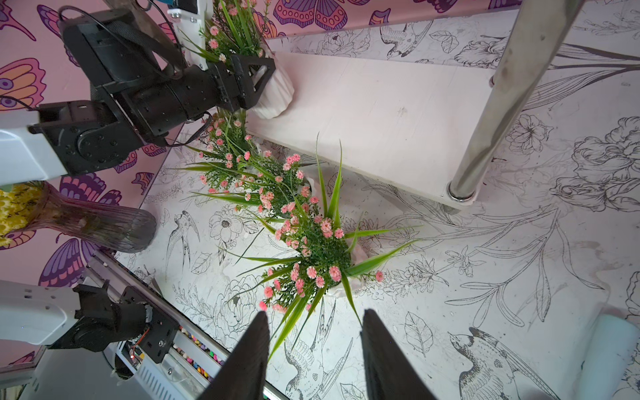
Input: How do I reposition the tool tip sideways and up or down so it's aimed at the white pot located at (276,97), in centimetres? Roughly is fine. Answer in a sentence.
Output: Shift 7 cm left and 5 cm up.
Input: How do I reposition the tool tip sideways and up or down so it's aimed at the metal leg located at (545,18), in centimetres? Roughly is fine. Answer in a sentence.
Output: Shift 11 cm right and 11 cm up.
Input: How far ahead, along the approach direction, is the metal leg located at (545,18) from the gripper fingers, in centimetres? Roughly is fine. Tell me briefly.
Output: 7 cm ahead.
Input: how much further does the gripper need to advance to be level with the white pot located at (276,97)
I need it in centimetres. Roughly is fine. Tell me briefly.
Output: 40 cm more.
